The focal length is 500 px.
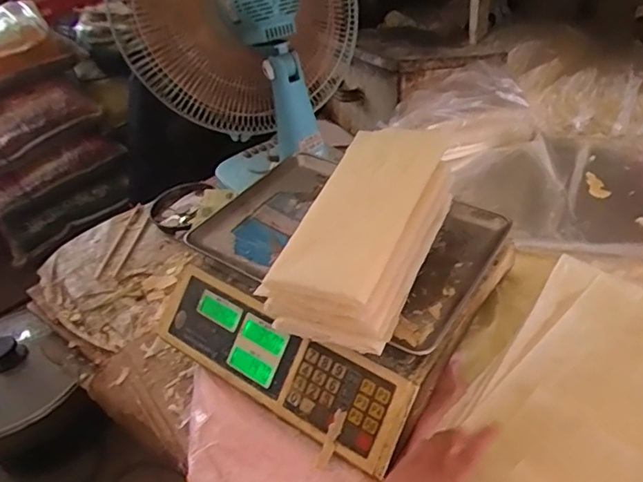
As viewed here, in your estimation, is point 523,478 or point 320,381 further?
point 320,381

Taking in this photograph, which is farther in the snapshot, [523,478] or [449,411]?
[449,411]

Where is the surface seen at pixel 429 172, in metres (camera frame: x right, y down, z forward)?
(0.119, -0.075, 0.546)

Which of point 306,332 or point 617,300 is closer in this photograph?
point 306,332

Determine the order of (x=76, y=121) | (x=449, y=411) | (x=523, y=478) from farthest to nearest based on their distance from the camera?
(x=76, y=121) > (x=449, y=411) > (x=523, y=478)

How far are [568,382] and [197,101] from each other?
29.49 inches

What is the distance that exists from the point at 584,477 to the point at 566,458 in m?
0.021

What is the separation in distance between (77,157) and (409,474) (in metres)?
1.598

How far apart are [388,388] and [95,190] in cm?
151.4

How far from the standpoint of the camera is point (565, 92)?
3.201 ft

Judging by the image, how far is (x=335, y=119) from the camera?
1269 millimetres

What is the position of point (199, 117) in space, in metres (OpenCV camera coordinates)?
(-0.225, -0.229, 0.955)

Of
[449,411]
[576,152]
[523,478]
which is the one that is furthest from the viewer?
[576,152]

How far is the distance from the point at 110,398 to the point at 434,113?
69.0 centimetres

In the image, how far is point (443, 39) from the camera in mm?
1421

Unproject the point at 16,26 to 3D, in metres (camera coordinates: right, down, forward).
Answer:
(-0.889, -0.630, 1.555)

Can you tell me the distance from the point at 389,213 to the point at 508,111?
21.61 inches

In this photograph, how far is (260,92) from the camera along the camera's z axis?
36.02 inches

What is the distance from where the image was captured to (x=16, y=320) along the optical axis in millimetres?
1211

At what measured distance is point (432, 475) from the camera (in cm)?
40.6

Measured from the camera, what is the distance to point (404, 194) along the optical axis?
52.4 cm

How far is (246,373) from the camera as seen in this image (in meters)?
0.580

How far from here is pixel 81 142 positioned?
5.481 feet
